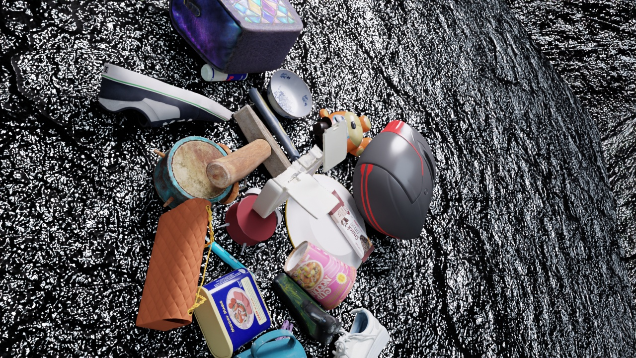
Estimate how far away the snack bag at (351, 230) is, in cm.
96.9
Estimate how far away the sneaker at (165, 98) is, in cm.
77.1
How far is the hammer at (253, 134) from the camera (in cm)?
77.0
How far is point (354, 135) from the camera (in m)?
1.002
